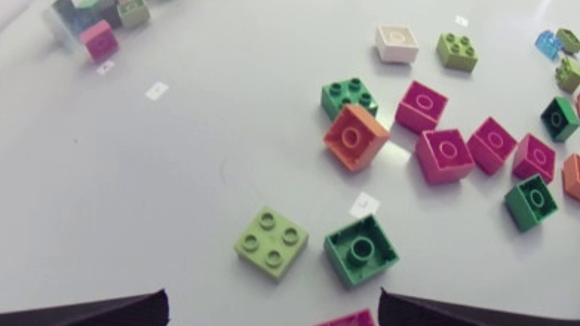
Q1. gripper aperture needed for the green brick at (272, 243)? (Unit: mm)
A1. 33 millimetres

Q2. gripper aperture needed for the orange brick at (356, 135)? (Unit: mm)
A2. 36 millimetres

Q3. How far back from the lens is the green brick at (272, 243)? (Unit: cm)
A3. 18.8 centimetres

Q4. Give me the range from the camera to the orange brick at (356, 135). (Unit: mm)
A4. 216 millimetres

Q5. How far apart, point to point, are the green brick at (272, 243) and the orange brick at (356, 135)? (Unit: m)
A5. 0.093 metres

